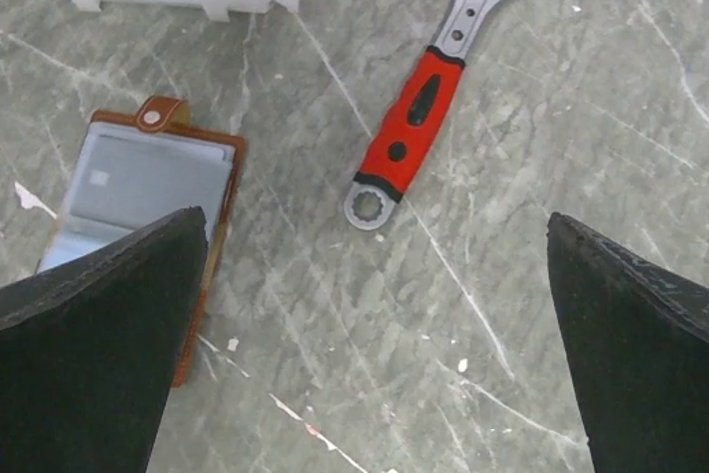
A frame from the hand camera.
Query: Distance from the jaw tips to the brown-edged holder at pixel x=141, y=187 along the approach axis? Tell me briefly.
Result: 13.8 cm.
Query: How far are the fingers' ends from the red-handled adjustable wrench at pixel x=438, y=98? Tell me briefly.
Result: Distance is 25.7 cm.
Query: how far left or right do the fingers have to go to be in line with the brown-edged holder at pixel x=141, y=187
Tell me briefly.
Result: Best guess: 15.8 cm to the left.
